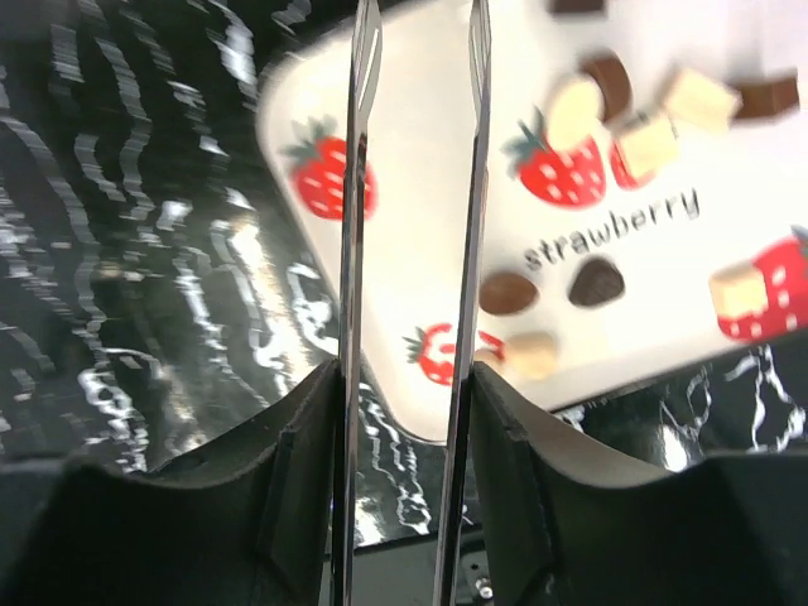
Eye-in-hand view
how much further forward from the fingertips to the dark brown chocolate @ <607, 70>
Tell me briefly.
7.2 inches from the fingertips.
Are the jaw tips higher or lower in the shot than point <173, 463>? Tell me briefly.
In the shot, the jaw tips appear higher than point <173, 463>.
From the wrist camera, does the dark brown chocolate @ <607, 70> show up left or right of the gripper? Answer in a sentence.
It's right for the dark brown chocolate @ <607, 70>.
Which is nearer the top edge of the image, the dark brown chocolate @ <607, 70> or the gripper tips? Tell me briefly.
The dark brown chocolate @ <607, 70> is closer to the top edge than the gripper tips.
